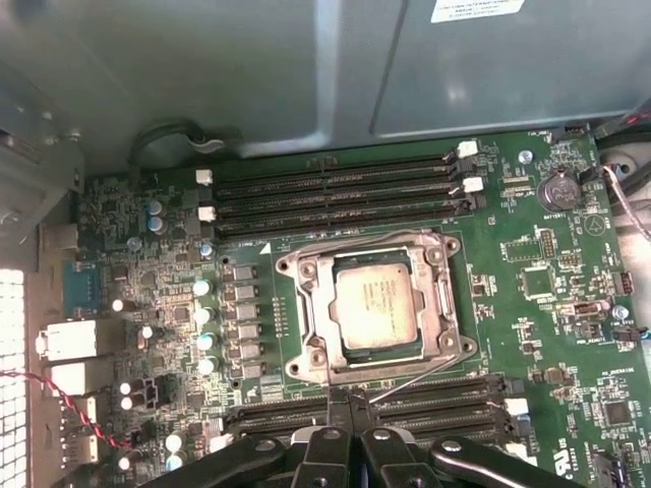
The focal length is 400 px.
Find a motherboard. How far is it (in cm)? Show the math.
Location: (455, 264)
Opposite edges: (65, 309), (632, 309)
Size in the image = 632 - 65 = 567 px
Real size ≈ 30.5 cm
Distance = focal length * real size / size in the image = 400 * 30.5 / 567 = 21.5 cm
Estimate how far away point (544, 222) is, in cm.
22.7
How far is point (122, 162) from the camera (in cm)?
21.8
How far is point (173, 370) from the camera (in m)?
0.214
